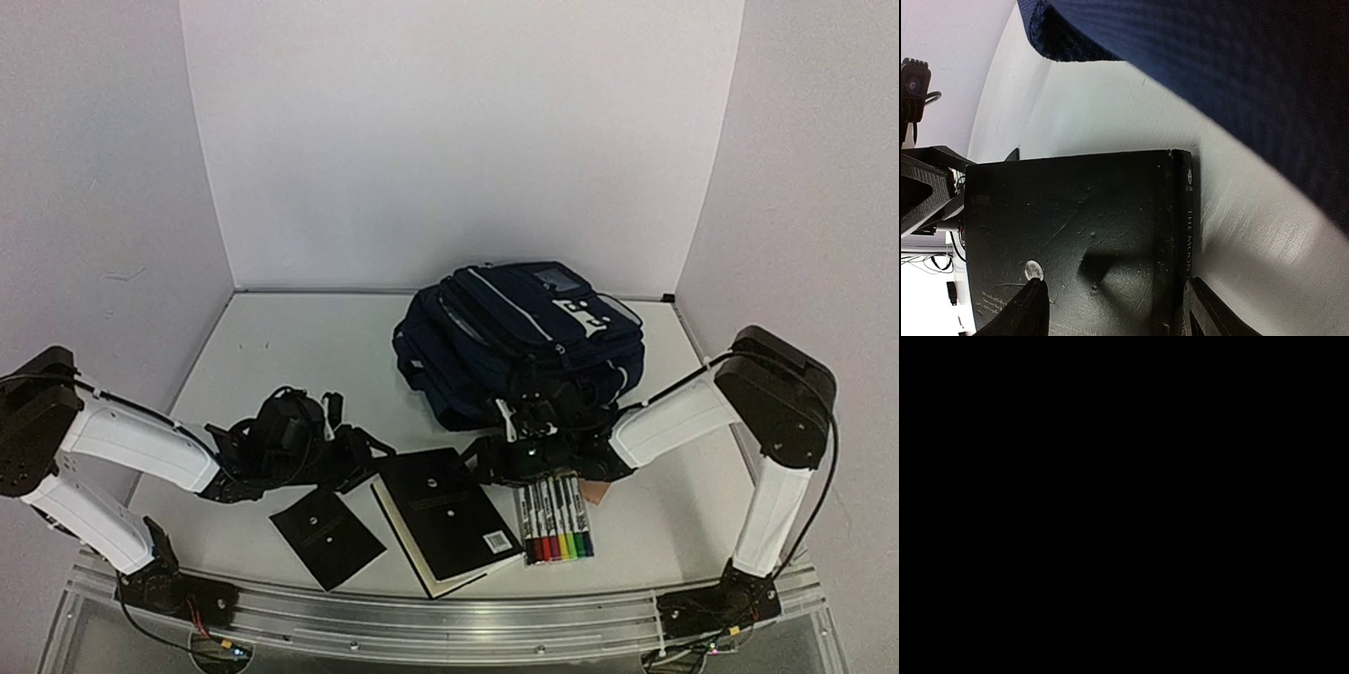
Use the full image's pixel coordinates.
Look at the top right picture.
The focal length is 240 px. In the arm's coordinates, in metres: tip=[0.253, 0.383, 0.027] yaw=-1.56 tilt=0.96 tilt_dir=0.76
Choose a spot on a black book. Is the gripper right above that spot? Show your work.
Black book: pixel (1083, 224)
Spot straight below the gripper: (1132, 286)
Gap right in the picture ≈ -0.023 m
Gap up in the picture ≈ 0.027 m
Picture right, in the arm's axes = (cos(yaw), sin(yaw)) = (cos(-1.56), sin(-1.56)) = (0.011, -1.000)
Picture up, in the arm's axes = (-sin(yaw), cos(yaw)) = (1.000, 0.011)
Move = gap right × picture right + gap up × picture up = -0.023 × (0.011, -1.000) + 0.027 × (1.000, 0.011) = (0.027, 0.023) m
Goal = tip + move = (0.253, 0.383) + (0.027, 0.023) = (0.280, 0.406) m
Distance to move = √(0.027² + 0.023²) = 0.035 m
Lined up (within 0.02 m)? 0.035 ≥ 0.02, so no
